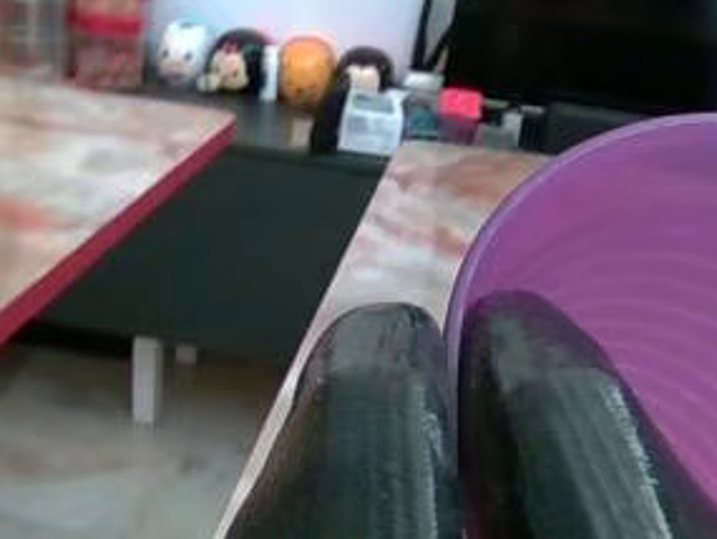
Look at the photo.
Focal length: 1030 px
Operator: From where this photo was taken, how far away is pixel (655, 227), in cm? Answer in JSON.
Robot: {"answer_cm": 12.6}
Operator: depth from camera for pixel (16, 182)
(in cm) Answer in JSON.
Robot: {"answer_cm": 71.6}
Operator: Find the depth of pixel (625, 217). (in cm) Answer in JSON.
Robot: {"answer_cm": 12.4}
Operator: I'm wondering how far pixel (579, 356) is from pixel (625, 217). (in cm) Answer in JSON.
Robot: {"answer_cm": 4.9}
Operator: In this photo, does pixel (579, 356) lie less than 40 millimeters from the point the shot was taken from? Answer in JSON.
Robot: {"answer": false}
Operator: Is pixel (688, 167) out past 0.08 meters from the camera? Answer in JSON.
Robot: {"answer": true}
